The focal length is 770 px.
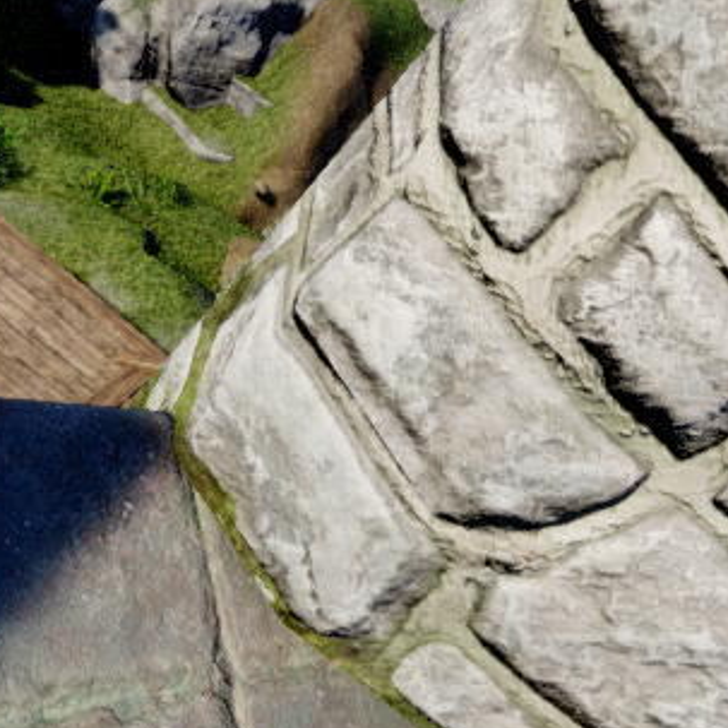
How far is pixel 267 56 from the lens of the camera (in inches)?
467

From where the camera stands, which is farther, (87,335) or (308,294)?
(87,335)

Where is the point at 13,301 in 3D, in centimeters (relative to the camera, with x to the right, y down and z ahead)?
(-322, -58, 807)

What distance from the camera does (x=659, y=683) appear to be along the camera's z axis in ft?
4.63

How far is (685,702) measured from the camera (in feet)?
4.63

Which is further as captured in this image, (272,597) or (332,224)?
(272,597)

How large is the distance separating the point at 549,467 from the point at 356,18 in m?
11.9

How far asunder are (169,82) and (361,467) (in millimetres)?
11525

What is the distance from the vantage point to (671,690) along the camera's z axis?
141cm

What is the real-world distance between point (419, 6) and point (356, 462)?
13.8m

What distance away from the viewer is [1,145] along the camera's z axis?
10.8 m

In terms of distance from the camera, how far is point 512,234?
1185 mm

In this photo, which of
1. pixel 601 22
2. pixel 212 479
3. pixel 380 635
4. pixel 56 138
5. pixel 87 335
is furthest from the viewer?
pixel 56 138

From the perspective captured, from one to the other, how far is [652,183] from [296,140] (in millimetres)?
11558

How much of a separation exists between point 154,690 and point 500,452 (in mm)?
778

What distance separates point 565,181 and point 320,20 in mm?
11739

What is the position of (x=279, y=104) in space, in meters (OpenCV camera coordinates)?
(-1.14, -3.87, 11.99)

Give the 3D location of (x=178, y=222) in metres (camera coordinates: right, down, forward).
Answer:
(-2.36, -1.89, 11.01)

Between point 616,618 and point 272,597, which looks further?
point 272,597

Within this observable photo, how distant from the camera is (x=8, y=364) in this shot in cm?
764

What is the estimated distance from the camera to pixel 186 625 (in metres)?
1.59

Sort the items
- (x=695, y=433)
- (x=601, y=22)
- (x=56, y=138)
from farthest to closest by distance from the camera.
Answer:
(x=56, y=138) > (x=695, y=433) > (x=601, y=22)

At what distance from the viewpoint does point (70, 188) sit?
10784 mm
